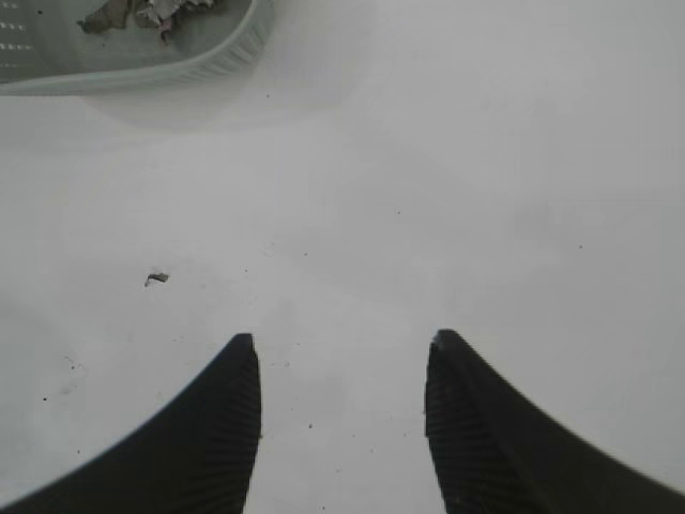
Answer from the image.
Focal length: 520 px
- left/right shift for the basket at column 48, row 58: 14.8 cm left
- forward distance from the gripper tips along the gripper's axis to the basket: 19.4 cm
